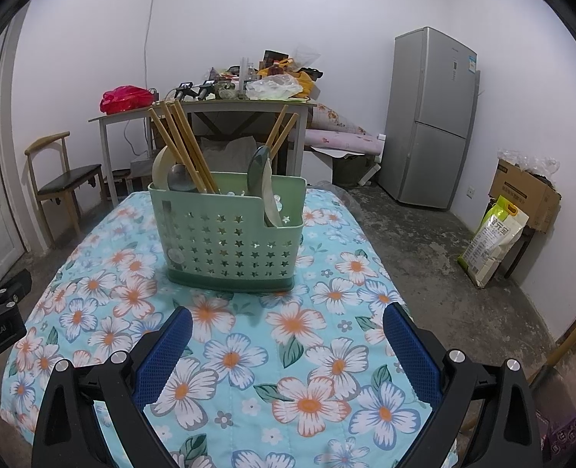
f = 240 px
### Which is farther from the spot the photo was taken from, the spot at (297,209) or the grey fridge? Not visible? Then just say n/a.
The grey fridge.

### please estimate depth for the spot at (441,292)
Around 101.4 cm.

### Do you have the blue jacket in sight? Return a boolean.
False

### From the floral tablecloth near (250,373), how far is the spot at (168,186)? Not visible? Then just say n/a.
Around 21.2 cm.

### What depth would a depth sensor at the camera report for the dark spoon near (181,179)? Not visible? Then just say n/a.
Around 22.0 cm.

